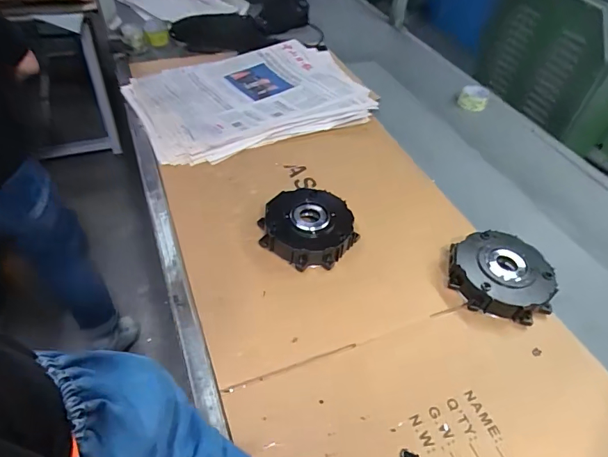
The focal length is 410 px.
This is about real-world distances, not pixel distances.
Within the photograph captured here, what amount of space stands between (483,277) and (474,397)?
8.30 inches

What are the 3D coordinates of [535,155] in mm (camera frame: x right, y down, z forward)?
(646, -205, 1155)

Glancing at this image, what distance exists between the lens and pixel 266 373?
0.627 m

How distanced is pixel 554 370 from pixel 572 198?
57.3 cm

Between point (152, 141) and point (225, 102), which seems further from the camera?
point (225, 102)

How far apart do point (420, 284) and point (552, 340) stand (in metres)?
0.230

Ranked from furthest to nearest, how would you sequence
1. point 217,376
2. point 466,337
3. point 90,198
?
point 90,198, point 466,337, point 217,376

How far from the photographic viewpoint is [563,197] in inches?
42.07

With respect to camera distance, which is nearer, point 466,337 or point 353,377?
point 353,377

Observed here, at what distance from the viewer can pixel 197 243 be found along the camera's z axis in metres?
0.796

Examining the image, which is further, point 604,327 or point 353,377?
point 604,327

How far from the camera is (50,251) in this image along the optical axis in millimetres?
1237

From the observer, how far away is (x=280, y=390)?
61.1 centimetres

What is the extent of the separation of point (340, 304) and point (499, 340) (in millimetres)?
275

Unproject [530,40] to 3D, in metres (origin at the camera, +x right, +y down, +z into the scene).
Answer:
(0.722, -0.598, 1.318)

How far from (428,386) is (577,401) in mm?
223

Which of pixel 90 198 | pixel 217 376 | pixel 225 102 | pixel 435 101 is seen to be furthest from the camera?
pixel 90 198

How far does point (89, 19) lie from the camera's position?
1415 millimetres

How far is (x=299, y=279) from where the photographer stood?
2.485ft

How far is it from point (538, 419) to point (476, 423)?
0.306 ft

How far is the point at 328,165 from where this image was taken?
3.159ft

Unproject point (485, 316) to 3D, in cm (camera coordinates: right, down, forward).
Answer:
(31.9, 15.5, 72.6)

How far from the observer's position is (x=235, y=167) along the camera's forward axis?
3.028 ft
